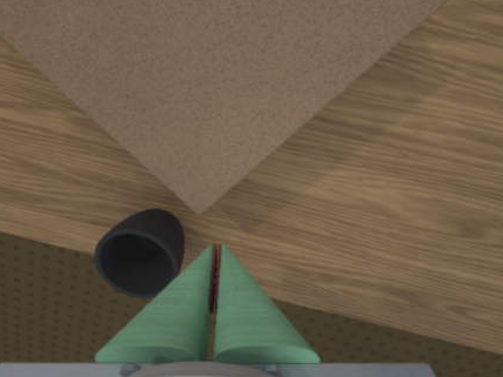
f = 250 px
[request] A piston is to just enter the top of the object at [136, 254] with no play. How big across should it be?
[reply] 4.6 centimeters
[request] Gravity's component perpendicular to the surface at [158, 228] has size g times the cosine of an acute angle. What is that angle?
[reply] 86°
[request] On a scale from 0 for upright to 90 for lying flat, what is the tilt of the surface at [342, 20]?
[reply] 90°
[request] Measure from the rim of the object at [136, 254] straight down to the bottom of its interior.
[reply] 3.5 centimeters
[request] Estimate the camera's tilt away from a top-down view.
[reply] 23°
